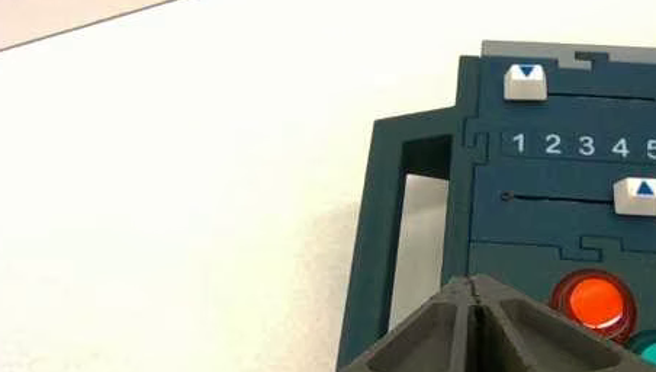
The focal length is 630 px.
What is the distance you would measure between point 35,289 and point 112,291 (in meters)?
0.04

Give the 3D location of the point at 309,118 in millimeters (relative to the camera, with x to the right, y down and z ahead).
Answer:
(-8, -35, 337)

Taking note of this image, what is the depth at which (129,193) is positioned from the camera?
33.1 centimetres

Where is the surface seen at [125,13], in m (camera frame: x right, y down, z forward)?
(-0.119, -0.103, 0.402)

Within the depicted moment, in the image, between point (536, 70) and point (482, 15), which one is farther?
point (482, 15)

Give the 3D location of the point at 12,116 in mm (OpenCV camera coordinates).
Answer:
(-167, -37, 370)

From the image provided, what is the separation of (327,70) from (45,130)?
0.499ft

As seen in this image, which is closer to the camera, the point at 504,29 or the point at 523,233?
the point at 523,233

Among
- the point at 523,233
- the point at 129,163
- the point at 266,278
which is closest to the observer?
the point at 523,233

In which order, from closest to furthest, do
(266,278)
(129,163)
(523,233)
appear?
(523,233)
(266,278)
(129,163)

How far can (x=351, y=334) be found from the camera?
0.24m

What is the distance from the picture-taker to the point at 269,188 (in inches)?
12.58

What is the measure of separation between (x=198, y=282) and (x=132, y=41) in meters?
0.16

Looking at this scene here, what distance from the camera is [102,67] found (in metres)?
0.38

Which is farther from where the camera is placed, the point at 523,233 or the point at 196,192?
the point at 196,192

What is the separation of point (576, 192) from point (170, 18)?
0.26 m

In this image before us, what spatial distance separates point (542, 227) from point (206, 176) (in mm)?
168

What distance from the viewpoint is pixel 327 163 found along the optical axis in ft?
1.06

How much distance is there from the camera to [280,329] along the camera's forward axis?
0.924 feet

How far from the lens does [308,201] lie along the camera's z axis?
12.30 inches

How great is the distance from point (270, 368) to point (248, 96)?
5.85 inches

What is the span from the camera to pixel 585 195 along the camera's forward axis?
25.4 centimetres

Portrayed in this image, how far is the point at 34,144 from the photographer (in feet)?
1.17
